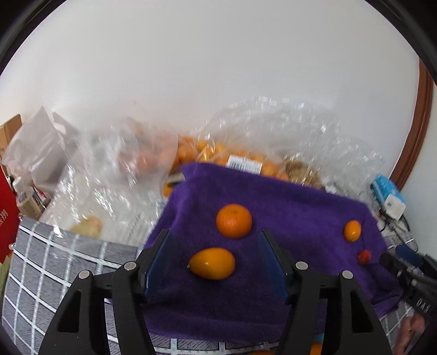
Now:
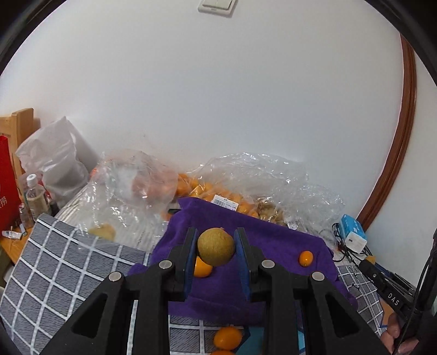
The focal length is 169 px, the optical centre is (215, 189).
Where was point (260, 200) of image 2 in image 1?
[287, 158]
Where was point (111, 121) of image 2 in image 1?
[96, 98]
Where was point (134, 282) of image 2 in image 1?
on the gripper
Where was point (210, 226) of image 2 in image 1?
[227, 199]
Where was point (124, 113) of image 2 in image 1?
[108, 85]
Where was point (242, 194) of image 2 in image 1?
[264, 152]
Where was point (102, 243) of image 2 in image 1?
[82, 242]
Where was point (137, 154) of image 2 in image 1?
[121, 121]
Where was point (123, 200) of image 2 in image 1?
[107, 181]
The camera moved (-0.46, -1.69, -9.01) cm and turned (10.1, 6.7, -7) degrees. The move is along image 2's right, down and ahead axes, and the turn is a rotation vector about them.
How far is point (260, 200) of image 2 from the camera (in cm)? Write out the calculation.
Match in image 1: (287, 158)
Lens distortion: too large to triangulate
Estimated depth: about 41.5 cm
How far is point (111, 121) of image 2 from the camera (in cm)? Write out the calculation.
Match in image 1: (96, 98)
Lens distortion: too large to triangulate
Estimated depth: about 38.1 cm
